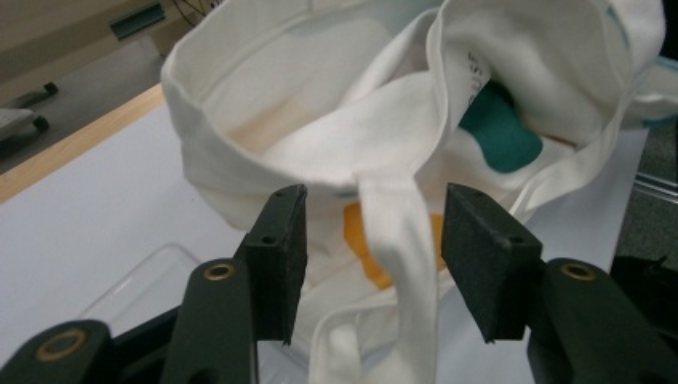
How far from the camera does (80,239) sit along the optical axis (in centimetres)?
31.1

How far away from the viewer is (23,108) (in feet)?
5.489

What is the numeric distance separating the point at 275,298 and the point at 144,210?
30.2cm

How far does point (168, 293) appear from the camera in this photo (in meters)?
0.264

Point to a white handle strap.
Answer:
(400, 264)

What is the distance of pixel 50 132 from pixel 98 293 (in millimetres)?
1682

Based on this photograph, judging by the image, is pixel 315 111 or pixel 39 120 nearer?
pixel 315 111

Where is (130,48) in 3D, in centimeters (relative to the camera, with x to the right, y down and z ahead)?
(-120.8, -82.9, 200.0)

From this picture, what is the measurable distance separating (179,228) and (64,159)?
0.243 meters

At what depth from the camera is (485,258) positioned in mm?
79

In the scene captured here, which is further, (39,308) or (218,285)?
(39,308)

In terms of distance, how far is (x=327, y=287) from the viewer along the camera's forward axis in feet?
0.742

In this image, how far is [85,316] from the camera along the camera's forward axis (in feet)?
0.847

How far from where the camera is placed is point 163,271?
0.278m

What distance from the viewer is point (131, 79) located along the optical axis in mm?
1757

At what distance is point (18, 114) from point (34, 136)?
0.102m

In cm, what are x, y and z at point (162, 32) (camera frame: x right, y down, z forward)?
(-87.2, -78.7, 170.8)

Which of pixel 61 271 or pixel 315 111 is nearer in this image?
pixel 315 111
